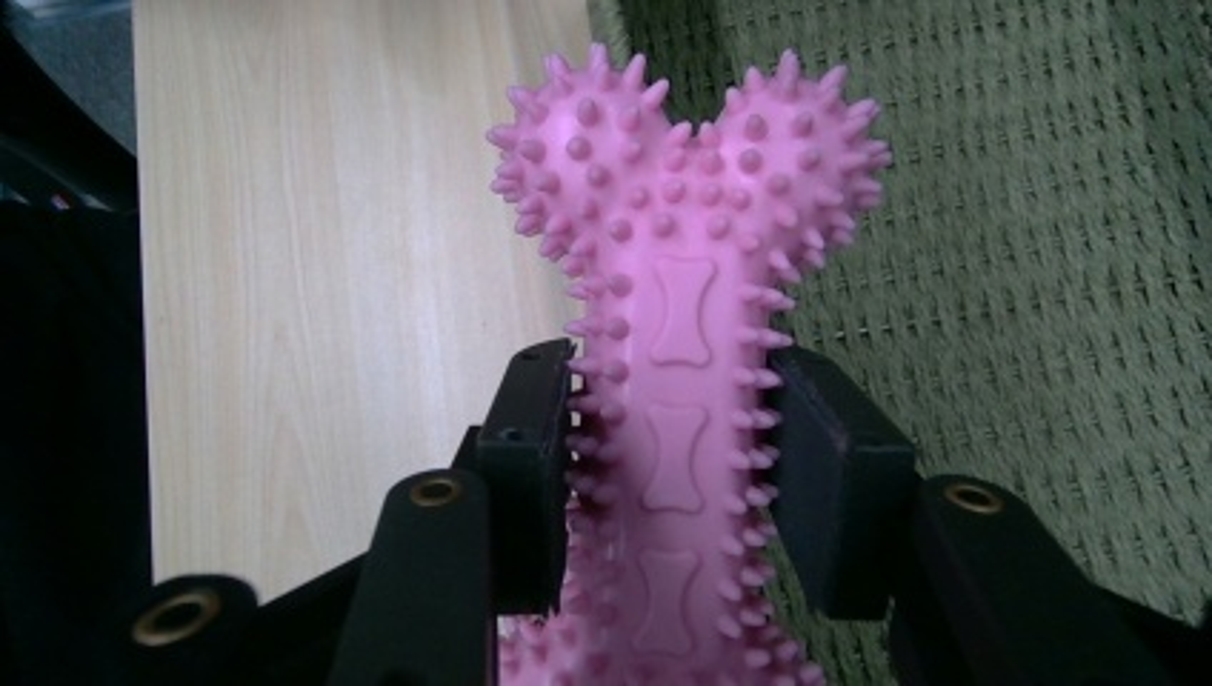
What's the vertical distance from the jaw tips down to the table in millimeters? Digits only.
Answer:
163
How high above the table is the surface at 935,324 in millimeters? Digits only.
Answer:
0
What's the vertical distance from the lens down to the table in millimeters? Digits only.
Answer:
276
